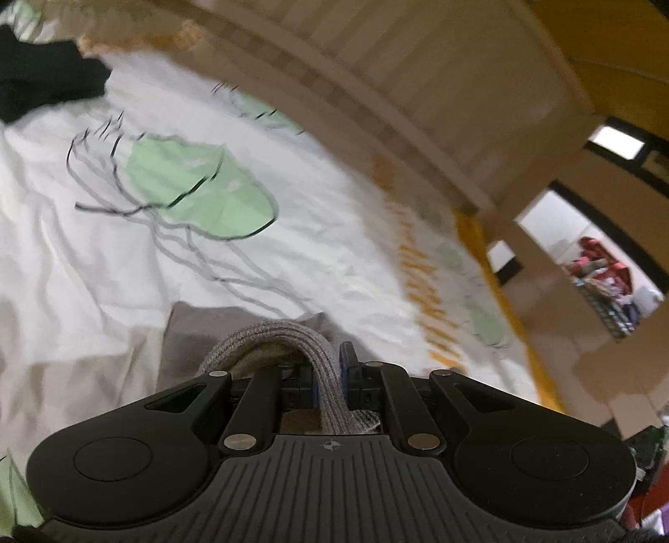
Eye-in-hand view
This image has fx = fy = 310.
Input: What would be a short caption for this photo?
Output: Gripper at a grey cloth on a patterned bed
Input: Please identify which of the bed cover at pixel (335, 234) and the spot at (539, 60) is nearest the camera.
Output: bed cover at pixel (335, 234)
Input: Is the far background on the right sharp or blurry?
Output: Slightly blurry
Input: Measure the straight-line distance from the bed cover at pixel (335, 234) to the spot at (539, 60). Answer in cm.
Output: 126.3
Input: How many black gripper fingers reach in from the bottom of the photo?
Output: Two
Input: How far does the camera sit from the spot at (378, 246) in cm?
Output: 56.7
